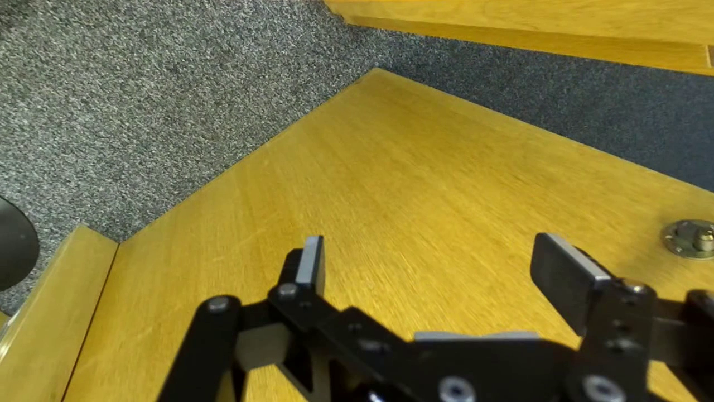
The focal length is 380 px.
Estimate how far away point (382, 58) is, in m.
1.13
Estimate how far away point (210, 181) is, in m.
1.12
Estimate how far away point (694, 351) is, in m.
0.11
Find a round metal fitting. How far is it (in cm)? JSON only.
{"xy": [691, 239], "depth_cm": 35.7}
